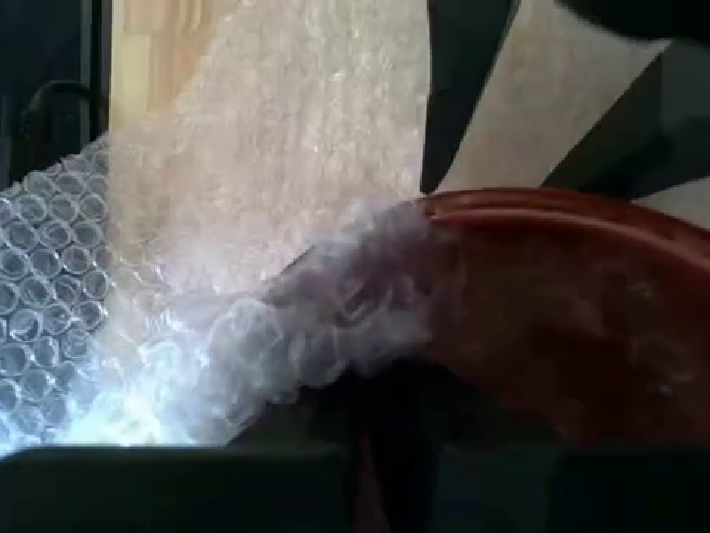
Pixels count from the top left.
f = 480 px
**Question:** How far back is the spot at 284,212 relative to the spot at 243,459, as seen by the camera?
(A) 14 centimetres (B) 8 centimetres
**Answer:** A

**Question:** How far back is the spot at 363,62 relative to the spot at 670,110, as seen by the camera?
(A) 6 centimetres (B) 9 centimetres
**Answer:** A

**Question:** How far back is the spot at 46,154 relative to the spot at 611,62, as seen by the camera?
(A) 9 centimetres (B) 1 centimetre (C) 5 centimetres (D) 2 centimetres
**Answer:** C

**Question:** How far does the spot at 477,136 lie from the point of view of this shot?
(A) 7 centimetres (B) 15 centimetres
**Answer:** B

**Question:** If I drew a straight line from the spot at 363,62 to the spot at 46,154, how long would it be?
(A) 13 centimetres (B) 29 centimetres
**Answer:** A

